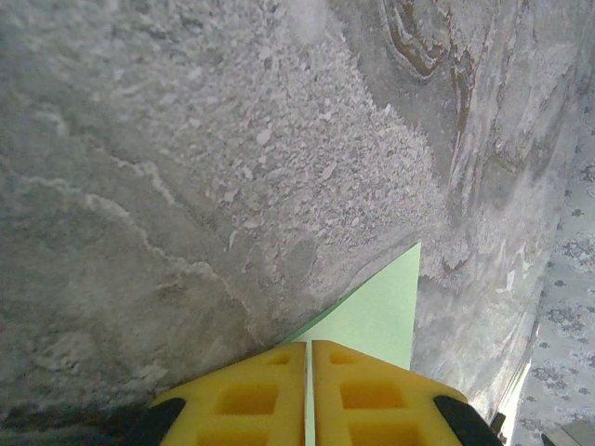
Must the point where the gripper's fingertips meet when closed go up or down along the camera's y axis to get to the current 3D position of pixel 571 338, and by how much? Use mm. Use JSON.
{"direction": "down", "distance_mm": 147}

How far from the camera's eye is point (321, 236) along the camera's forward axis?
0.305ft

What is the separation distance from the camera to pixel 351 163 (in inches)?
3.78

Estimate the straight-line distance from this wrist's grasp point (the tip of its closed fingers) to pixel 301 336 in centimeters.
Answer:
0.6

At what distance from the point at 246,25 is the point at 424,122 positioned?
0.078 meters

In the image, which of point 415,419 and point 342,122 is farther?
point 342,122

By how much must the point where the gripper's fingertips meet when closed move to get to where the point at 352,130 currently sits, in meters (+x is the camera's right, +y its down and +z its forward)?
(0.012, -0.059, 0.000)

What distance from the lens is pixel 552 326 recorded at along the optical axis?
0.585 m

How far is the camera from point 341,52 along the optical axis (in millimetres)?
83

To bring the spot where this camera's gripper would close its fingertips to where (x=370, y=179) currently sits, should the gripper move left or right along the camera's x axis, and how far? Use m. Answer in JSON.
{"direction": "right", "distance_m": 0.018}

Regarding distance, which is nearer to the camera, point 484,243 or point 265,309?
point 265,309

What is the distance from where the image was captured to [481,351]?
0.922ft

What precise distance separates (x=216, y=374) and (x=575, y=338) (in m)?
0.683

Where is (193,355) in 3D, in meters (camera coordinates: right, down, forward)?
(-0.021, 0.026, 0.071)

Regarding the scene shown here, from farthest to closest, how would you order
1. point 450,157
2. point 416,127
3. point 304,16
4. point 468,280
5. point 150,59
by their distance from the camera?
point 468,280
point 450,157
point 416,127
point 304,16
point 150,59

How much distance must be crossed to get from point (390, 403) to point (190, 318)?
1.66 inches

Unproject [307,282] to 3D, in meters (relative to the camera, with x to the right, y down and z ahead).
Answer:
(0.001, 0.015, 0.093)

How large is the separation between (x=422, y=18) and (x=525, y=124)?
0.530 ft

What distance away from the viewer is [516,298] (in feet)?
1.158

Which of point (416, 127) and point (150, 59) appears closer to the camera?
point (150, 59)

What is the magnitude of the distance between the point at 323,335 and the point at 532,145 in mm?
235

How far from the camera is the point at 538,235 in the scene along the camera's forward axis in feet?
1.221

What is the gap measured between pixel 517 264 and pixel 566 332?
37.3 cm

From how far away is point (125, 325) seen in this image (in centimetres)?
5.9

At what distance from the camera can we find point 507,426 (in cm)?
55.7

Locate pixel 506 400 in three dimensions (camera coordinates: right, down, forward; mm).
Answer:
(269, 233, 475)

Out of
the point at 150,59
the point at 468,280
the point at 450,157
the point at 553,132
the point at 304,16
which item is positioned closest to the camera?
the point at 150,59
